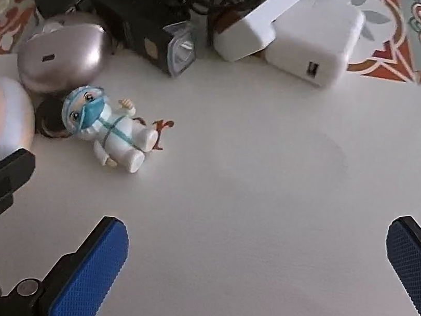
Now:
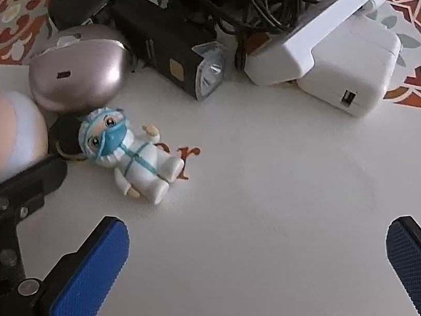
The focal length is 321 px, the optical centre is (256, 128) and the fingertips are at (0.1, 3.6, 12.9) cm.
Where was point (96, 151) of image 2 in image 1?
[77, 125]
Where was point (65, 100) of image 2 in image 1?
[50, 82]
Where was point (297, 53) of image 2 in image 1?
[257, 26]
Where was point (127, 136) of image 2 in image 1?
[105, 110]
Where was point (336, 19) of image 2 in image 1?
out of view
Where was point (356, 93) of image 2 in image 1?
[319, 64]
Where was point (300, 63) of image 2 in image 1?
[261, 36]
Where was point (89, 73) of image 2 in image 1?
[71, 56]
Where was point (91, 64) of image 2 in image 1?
[73, 47]
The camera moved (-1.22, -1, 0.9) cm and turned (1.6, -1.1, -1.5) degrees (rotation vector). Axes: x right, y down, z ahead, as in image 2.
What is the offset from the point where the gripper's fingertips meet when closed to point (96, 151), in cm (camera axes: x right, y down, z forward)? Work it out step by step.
In image 1: (77, 125)
Lens distortion: too large to triangulate
Depth ≈ 12.7 cm
Right of the camera ≈ -7.0 cm
Down from the camera ≈ 1.0 cm
Offset = (right, down, depth) - fingertips = (-7.0, 1.0, 12.7) - (0.1, 3.6, 12.9) = (-7.1, -2.6, -0.2) cm
Would closing now pinch that exact spot? no
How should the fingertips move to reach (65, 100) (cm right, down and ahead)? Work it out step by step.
In image 1: (50, 82)
Lens distortion: too large to triangulate
Depth ≈ 13.9 cm
Right of the camera ≈ -9.6 cm
Down from the camera ≈ -1.4 cm
Offset = (right, down, depth) - fingertips = (-9.6, -1.4, 13.9) - (0.1, 3.6, 12.9) = (-9.7, -5.0, 1.0) cm
Would closing now pinch that exact spot? no
